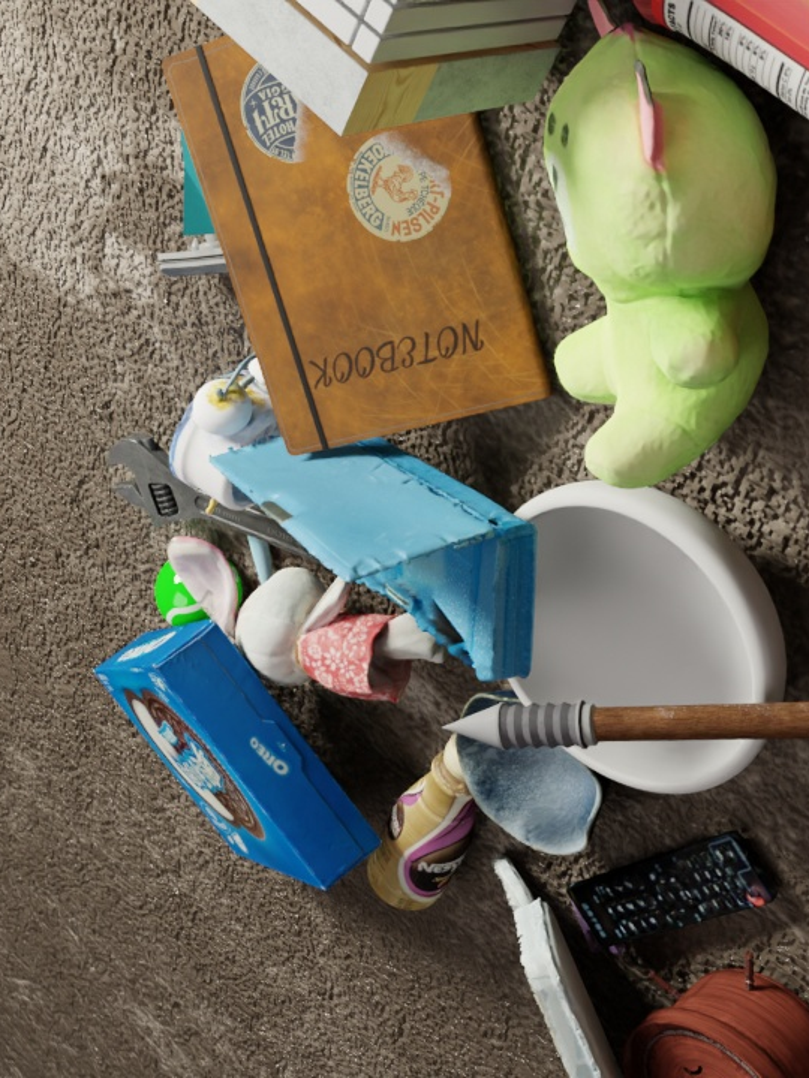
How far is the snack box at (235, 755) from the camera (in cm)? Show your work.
Edges: (145, 632), (334, 883)
True span: about 23.3 cm
Span in pixels = sqrt((334 - 145)^2 + (883 - 632)^2) = 314 px
Focal length: about 1370 px
Distance from the camera = focal length * true span / span in pixels = 1370 * 23.3 / 314 = 101.7 cm
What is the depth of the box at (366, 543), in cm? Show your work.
Edges: (226, 452), (529, 673)
True span: about 21.3 cm
Span in pixels = sqrt((529 - 226)^2 + (673 - 452)^2) = 375 px
Distance from the camera = focal length * true span / span in pixels = 1370 * 21.3 / 375 = 77.8 cm
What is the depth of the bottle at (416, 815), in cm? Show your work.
Edges: (455, 742), (380, 898)
True span: about 12.0 cm
Span in pixels = sqrt((455 - 380)^2 + (898 - 742)^2) = 173 px
Distance from the camera = focal length * true span / span in pixels = 1370 * 12.0 / 173 = 95.0 cm
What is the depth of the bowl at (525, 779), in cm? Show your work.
Edges: (463, 714), (590, 831)
True span: about 10.6 cm
Span in pixels = sqrt((590 - 463)^2 + (831 - 714)^2) = 173 px
Distance from the camera = focal length * true span / span in pixels = 1370 * 10.6 / 173 = 83.9 cm
